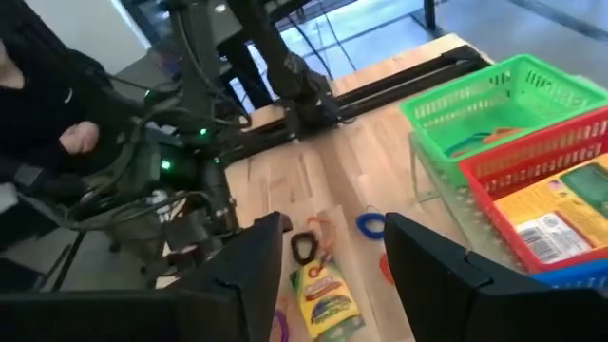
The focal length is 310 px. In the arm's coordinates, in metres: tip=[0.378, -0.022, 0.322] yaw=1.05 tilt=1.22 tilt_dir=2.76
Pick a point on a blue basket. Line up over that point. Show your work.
Blue basket: at (583, 275)
Where the gripper would land: below the image
Gap right in the image ≈ 0.118 m
Gap up in the image ≈ 0.028 m
Image right, in the arm's axes = (cos(yaw), sin(yaw)) = (cos(1.05), sin(1.05)) = (0.498, 0.867)
Image up, in the arm's axes = (-sin(yaw), cos(yaw)) = (-0.867, 0.498)
Move = gap right × image right + gap up × image up = 0.118 × (0.498, 0.867) + 0.028 × (-0.867, 0.498) = (0.034, 0.116) m
Goal = tip + move = (0.378, -0.022) + (0.034, 0.116) = (0.412, 0.094) m
Distance to move = √(0.034² + 0.116²) = 0.121 m
Lined up to begin with (within 0.02 m)? 0.121 ≥ 0.02, so no
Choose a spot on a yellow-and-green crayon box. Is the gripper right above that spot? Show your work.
Yellow-and-green crayon box: at (326, 302)
Where the gripper would land: below the image
Gap right in the image ≈ -0.107 m
Gap up in the image ≈ 0.118 m
Image right, in the arm's axes = (cos(yaw), sin(yaw)) = (cos(1.05), sin(1.05)) = (0.498, 0.867)
Image up, in the arm's axes = (-sin(yaw), cos(yaw)) = (-0.867, 0.498)
Move = gap right × image right + gap up × image up = -0.107 × (0.498, 0.867) + 0.118 × (-0.867, 0.498) = (-0.156, -0.034) m
Goal = tip + move = (0.378, -0.022) + (-0.156, -0.034) = (0.222, -0.056) m
Distance to move = √((-0.156)² + (-0.034)²) = 0.160 m
Lined up (within 0.02 m)? 0.160 ≥ 0.02, so no
